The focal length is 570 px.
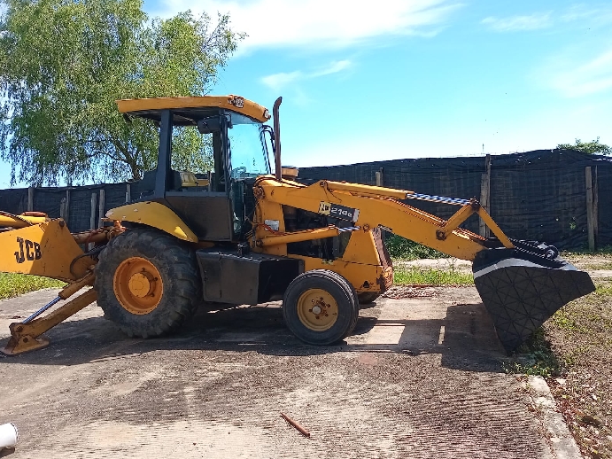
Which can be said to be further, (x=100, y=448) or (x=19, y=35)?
(x=19, y=35)

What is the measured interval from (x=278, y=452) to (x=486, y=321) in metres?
3.93

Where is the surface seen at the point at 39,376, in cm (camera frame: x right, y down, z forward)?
(-259, 142, 551)

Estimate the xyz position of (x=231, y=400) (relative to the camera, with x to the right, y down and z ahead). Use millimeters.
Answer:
(-587, 1346, 4475)

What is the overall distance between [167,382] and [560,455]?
317cm

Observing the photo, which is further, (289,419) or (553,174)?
(553,174)

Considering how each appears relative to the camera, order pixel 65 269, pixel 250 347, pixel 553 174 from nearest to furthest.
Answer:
pixel 250 347
pixel 65 269
pixel 553 174

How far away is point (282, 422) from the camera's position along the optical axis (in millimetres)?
4007

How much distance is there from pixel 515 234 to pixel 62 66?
1512 cm

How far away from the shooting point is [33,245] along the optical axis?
676cm

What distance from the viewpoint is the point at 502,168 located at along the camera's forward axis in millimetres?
13122

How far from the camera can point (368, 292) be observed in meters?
6.83

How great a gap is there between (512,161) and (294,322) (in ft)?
29.2

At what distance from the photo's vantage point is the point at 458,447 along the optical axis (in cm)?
353

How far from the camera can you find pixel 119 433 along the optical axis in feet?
12.9

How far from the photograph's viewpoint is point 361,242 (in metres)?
6.41

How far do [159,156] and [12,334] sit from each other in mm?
2625

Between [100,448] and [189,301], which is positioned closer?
[100,448]

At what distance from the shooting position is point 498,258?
583 centimetres

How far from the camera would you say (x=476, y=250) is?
238 inches

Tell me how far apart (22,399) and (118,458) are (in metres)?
1.79

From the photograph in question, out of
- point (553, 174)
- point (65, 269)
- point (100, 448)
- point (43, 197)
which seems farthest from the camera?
point (43, 197)

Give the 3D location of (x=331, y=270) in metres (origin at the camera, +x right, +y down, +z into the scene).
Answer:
(0.29, 0.47, 6.43)
